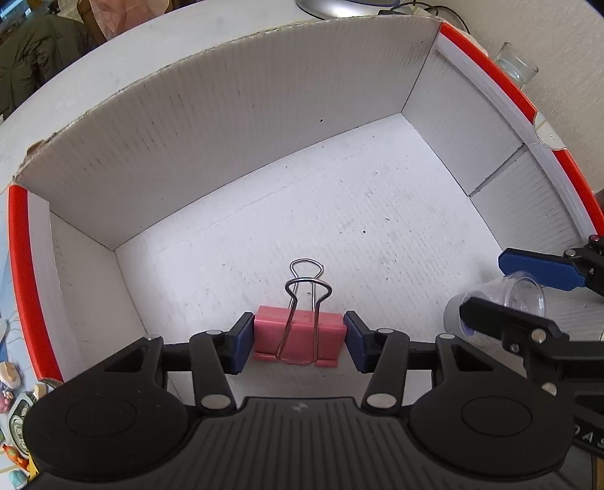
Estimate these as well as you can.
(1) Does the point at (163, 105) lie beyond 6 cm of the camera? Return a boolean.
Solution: True
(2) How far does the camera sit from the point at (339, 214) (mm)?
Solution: 195
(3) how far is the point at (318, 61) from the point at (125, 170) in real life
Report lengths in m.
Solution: 0.123
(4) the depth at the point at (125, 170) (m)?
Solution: 0.126
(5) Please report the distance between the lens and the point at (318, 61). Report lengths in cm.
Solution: 13.4
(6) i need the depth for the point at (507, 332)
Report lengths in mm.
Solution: 96
